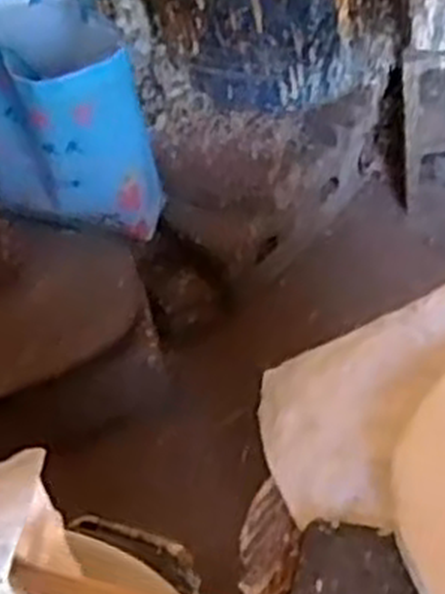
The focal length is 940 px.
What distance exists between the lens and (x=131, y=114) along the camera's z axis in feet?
4.70

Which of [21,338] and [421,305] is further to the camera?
[21,338]

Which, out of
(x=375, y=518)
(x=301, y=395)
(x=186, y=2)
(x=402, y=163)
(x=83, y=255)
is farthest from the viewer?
(x=402, y=163)

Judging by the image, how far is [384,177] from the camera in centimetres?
187.5

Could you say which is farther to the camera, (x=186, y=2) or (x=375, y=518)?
(x=186, y=2)

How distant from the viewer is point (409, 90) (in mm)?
1624

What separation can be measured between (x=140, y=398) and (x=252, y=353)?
23.4 centimetres

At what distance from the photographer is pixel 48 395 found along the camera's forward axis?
1.60 metres

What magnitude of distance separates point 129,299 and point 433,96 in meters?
0.67

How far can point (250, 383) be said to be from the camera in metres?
1.69

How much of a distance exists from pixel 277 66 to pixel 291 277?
0.48 meters

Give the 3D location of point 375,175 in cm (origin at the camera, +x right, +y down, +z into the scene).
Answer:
(30.7, -24.4, 187.1)

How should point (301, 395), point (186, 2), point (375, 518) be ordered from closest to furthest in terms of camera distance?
point (375, 518) → point (301, 395) → point (186, 2)

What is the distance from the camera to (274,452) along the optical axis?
903 mm

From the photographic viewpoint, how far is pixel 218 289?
1.77m

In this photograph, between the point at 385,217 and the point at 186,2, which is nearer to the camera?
the point at 186,2

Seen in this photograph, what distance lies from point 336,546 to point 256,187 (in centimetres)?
93.3

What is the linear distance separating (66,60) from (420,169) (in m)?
0.73

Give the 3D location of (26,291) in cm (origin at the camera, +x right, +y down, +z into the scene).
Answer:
(-31.1, -1.1, 155.4)

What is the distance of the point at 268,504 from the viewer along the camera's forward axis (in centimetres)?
86.2

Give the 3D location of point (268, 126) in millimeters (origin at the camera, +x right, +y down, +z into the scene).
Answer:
(79, -290, 1591)

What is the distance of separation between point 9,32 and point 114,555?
3.603 ft

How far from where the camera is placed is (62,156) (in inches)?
57.18
